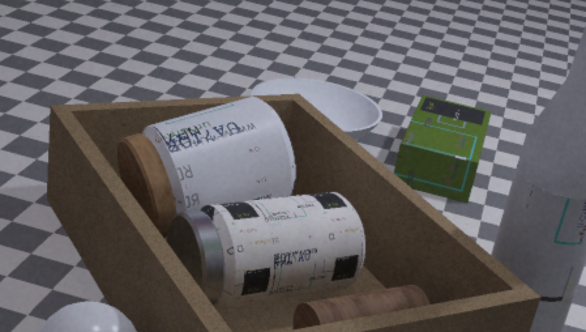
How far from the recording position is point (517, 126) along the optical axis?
1014 mm

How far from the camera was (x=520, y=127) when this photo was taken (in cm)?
101.2

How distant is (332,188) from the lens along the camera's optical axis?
735mm

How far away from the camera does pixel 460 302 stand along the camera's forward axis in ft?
1.776

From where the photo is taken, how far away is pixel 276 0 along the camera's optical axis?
128.4 centimetres

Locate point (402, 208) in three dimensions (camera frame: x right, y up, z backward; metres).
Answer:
(0.074, -0.028, -0.656)

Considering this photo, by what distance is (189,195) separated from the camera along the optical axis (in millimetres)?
623

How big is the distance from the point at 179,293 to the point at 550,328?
265 mm

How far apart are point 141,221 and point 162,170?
0.060 m

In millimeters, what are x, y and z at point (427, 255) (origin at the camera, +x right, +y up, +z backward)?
(88, -58, -635)

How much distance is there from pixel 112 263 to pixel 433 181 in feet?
1.072

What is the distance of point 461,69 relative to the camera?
3.774ft

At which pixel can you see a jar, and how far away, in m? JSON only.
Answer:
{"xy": [270, 247], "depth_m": 0.598}

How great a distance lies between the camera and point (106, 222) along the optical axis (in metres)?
0.608
